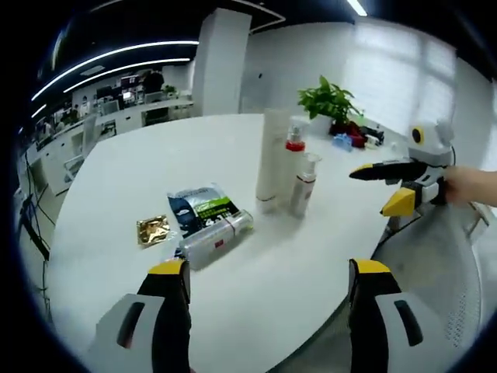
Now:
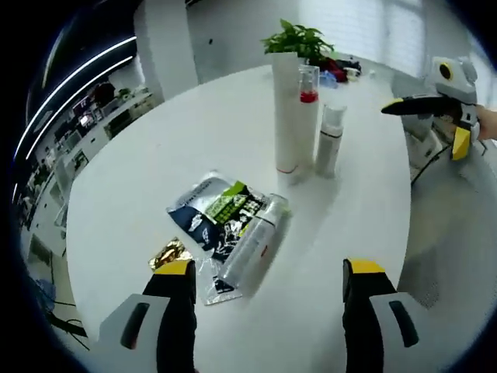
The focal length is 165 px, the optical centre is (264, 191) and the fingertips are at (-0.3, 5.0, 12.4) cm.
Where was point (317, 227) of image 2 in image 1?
[270, 247]
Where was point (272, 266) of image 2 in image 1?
[222, 258]
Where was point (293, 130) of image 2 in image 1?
[274, 168]
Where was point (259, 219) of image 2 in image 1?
[226, 222]
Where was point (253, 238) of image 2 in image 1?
[215, 232]
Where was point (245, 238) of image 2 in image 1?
[208, 230]
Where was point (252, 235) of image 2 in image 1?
[216, 231]
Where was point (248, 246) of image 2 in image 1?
[210, 236]
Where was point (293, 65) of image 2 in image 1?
[285, 118]
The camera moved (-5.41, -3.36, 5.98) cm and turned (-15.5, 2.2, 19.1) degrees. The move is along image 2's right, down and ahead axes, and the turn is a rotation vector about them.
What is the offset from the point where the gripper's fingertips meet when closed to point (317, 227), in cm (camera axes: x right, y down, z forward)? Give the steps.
In image 1: (270, 247)
Lens distortion: small
Without the rotation = (270, 247) rotated by (15.5, -2.2, -19.1) degrees = (273, 197)
Shift in x = 273 - 317 = -44 px
Pixels from centre = 273 - 264 = 9 px
Depth = (focal length · move right - pixels from centre · move ahead) / shift = (165 · (-5.41) - 9 · 5.98) / (-44) = (-892.65 - 53.82) / (-44) = -946.47 / (-44) = 21.5 cm
Right of the camera ≈ 7.2 cm
Down from the camera ≈ 4.9 cm
From the fingertips = (right, down, depth) - fingertips = (7.2, 4.9, 21.5) - (-0.3, 5.0, 12.4) = (7.5, -0.1, 9.1) cm
Would the fingertips close on that exact spot? no
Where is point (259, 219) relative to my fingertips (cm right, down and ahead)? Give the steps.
In image 1: (226, 222)
Lens distortion: small
Without the rotation = (226, 222) rotated by (15.5, -2.2, -19.1) degrees = (225, 189)
Shift in x = 225 - 259 = -34 px
Pixels from centre = 225 - 264 = -39 px
Depth = (focal length · move right - pixels from centre · move ahead) / shift = (165 · (-5.41) - (-39) · 5.98) / (-34) = (-892.65 - (-233.22)) / (-34) = -659.43 / (-34) = 19.4 cm
Right of the camera = (x - centre x) · depth / focal length = (259 - 264) · 19.4 / 165 = -0.6 cm
Down from the camera = (y - centre y) · depth / focal length = (219 - 191) · 19.4 / 165 = 3.3 cm
From the fingertips = (right, down, depth) - fingertips = (-0.6, 3.3, 19.4) - (-0.3, 5.0, 12.4) = (-0.3, -1.7, 7.0) cm
Would the fingertips close on that exact spot? no
